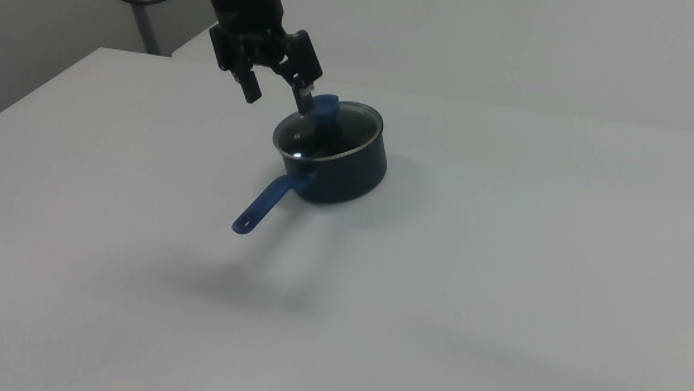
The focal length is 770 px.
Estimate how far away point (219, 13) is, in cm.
85.6
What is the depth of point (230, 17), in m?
0.847
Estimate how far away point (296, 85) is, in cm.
88.6
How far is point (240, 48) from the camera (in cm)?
89.7
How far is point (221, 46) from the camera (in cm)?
93.2
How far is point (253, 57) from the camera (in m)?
0.907
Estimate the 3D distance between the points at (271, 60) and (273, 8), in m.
0.060
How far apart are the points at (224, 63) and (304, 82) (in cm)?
13.4
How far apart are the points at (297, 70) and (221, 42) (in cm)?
12.1
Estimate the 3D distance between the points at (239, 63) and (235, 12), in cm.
9.4
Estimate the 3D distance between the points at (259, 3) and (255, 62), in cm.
9.0
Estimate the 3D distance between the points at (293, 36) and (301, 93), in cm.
7.4
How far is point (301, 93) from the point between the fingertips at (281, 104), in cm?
6.0
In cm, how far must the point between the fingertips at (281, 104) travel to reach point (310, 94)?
6.0
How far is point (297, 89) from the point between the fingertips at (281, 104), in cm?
6.0
